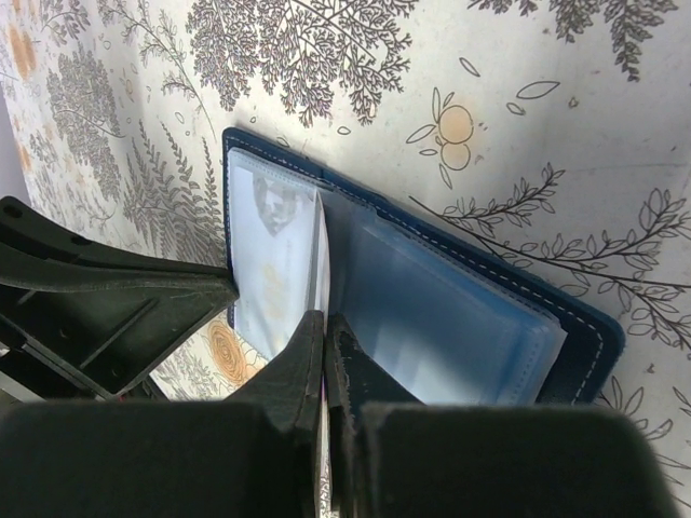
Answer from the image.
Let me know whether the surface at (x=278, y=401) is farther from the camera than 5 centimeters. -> yes
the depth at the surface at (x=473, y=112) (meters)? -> 0.117
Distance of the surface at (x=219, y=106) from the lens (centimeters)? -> 19.7
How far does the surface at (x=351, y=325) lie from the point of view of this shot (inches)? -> 6.4
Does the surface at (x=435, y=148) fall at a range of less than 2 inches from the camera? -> no
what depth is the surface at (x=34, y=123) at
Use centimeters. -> 44.4
